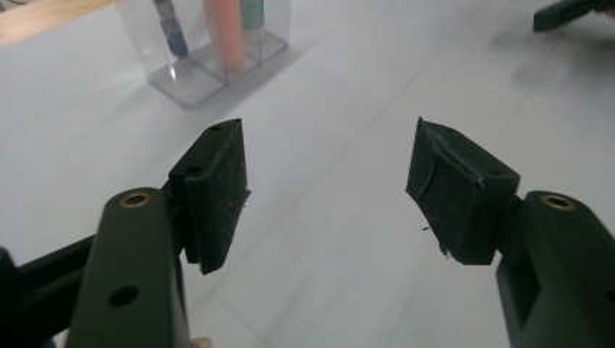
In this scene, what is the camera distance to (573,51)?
34.2cm

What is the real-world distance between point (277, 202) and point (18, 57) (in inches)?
10.63

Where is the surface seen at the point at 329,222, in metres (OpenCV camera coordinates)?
(0.015, 0.032, 0.206)

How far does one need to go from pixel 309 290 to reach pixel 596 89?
347 mm

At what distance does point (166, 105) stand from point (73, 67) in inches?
3.86

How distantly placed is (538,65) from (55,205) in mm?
439

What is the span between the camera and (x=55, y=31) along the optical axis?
298mm

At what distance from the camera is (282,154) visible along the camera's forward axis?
0.771ft

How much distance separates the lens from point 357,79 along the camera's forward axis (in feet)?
0.95

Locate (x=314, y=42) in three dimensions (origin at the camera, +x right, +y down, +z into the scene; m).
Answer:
(0.007, -0.133, 0.318)

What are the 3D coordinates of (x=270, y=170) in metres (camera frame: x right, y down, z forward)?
(-0.026, -0.003, 0.226)

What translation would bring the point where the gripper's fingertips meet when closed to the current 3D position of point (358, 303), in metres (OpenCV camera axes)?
(0.025, 0.078, 0.071)

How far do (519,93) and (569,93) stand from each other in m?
0.05

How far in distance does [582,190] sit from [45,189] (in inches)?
15.02

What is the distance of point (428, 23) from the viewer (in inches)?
13.91

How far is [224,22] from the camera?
0.746 feet

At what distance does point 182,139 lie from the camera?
0.24 meters

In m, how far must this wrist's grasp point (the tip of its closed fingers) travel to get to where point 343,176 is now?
0.12

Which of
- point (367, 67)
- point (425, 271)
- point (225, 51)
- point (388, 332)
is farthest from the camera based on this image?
point (367, 67)

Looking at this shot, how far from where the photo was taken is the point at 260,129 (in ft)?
0.81

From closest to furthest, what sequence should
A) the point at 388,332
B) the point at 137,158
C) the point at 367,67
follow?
the point at 388,332 < the point at 137,158 < the point at 367,67

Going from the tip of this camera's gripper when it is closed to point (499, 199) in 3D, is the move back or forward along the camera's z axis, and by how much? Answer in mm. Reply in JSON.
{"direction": "back", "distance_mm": 28}

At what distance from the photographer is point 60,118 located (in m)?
0.24

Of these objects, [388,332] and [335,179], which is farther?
[335,179]

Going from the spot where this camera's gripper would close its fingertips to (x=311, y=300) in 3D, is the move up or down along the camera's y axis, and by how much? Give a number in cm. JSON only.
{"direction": "down", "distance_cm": 7.6}

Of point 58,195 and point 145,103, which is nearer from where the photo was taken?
point 58,195

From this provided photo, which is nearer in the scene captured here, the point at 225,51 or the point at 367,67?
the point at 225,51
